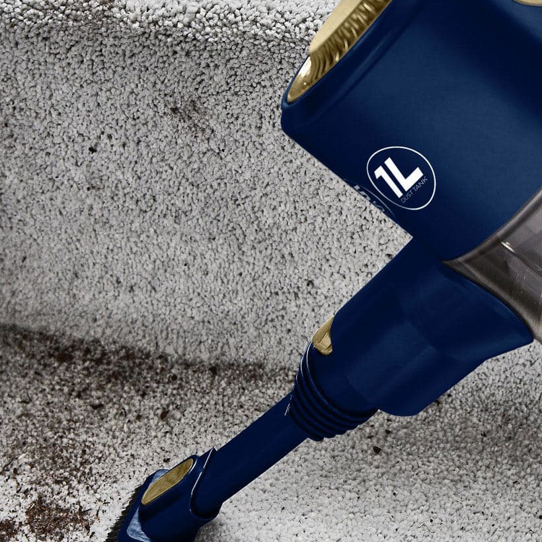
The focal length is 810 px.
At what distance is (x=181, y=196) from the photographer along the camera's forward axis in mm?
731

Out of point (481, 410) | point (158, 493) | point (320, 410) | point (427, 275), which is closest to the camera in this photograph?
point (427, 275)

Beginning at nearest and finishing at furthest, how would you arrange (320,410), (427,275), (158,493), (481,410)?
(427,275) → (320,410) → (158,493) → (481,410)

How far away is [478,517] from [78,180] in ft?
1.49

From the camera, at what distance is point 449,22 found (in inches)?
12.9

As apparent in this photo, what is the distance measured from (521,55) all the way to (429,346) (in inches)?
6.7

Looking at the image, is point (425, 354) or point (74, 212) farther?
point (74, 212)

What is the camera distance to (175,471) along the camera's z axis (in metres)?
0.63

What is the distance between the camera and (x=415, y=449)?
2.35 feet

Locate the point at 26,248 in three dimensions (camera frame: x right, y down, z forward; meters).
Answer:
(-0.23, -0.02, 0.78)

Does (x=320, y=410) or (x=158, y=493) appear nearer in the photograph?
(x=320, y=410)

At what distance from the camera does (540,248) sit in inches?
14.7

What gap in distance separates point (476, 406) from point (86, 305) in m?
0.39

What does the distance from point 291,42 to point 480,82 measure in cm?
34

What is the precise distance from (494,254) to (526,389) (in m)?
0.40

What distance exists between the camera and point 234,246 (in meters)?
0.75

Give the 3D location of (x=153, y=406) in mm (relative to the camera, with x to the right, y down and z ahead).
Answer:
(-110, 127, 756)

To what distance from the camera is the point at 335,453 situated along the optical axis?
0.71 metres

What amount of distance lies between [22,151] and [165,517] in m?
0.35

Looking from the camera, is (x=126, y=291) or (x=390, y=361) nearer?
(x=390, y=361)

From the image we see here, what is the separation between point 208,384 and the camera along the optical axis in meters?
0.78

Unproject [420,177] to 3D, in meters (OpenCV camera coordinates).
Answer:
(0.06, -0.04, 0.35)

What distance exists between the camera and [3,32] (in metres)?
0.68
